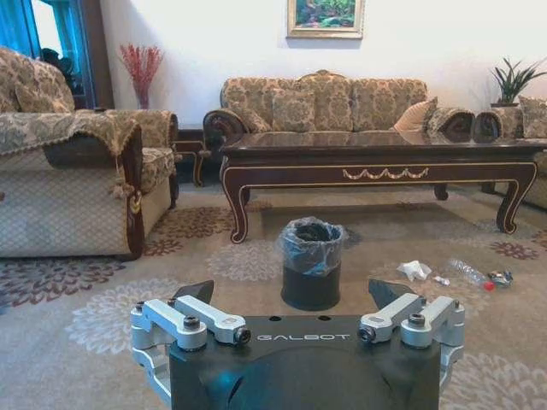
Can you estimate how long the trash bin is? No need to be exact. Tell me briefly.
I'd put the trash bin at 0.3 m.
